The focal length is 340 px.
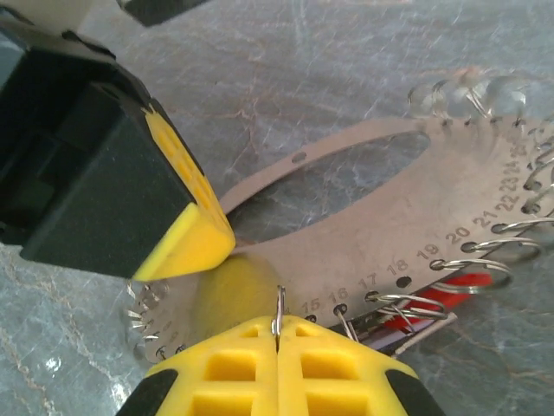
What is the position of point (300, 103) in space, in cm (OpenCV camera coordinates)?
(1.4, -7.0, 23.2)

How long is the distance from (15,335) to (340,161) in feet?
0.64

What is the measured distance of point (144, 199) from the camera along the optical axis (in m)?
0.11

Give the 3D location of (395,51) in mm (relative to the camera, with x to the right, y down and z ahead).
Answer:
(83, -112, 245)

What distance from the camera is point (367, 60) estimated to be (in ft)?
0.81

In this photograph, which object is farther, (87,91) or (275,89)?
(275,89)

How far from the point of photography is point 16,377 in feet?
0.52

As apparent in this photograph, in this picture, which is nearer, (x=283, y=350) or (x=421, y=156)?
(x=283, y=350)

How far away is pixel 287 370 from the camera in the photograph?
6.4 centimetres

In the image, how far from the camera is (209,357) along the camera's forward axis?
0.07 meters

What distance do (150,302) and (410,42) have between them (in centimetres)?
24.5

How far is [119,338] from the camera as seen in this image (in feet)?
0.53

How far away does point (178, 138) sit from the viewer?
147mm

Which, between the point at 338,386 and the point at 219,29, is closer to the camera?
the point at 338,386

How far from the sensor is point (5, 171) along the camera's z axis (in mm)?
97

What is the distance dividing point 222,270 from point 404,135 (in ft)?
0.42

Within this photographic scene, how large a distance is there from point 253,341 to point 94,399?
0.12 metres

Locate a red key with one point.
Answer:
[456,295]
